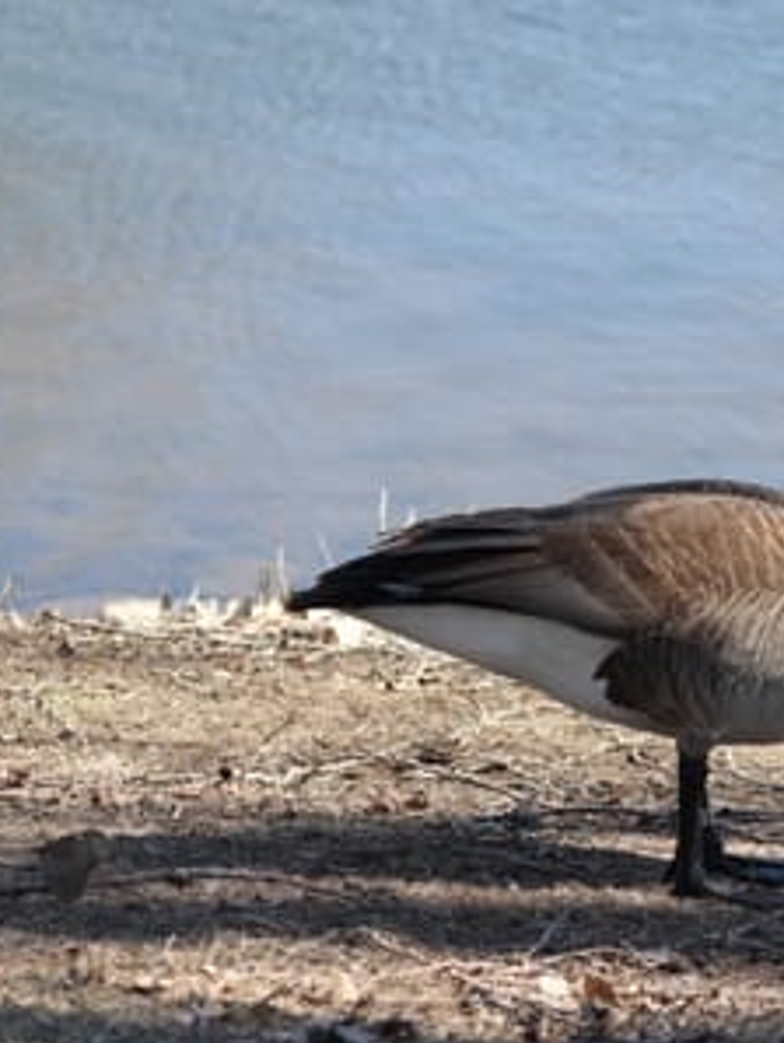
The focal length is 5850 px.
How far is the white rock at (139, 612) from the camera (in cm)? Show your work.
Opposite edges: (100, 615), (170, 614)
Real span: about 20.7 cm
Span in pixels = sqrt((170 - 100)^2 + (615 - 614)^2) = 70 px
Depth = focal length * real span / span in pixels = 5850 * 20.7 / 70 = 1729.9 cm
